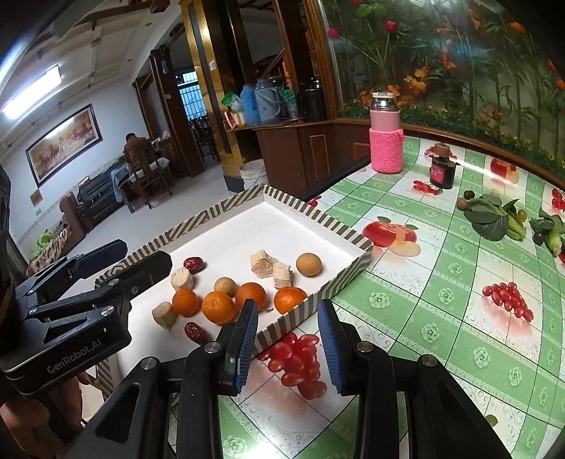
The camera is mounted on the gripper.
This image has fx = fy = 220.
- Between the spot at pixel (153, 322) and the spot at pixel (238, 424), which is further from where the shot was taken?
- the spot at pixel (153, 322)
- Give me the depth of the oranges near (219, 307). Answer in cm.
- 19.7 cm
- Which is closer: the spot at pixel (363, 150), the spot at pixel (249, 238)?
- the spot at pixel (249, 238)
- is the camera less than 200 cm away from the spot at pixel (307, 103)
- yes
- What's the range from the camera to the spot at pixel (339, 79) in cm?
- 105.3 cm
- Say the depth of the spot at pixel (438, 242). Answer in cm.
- 25.3 cm
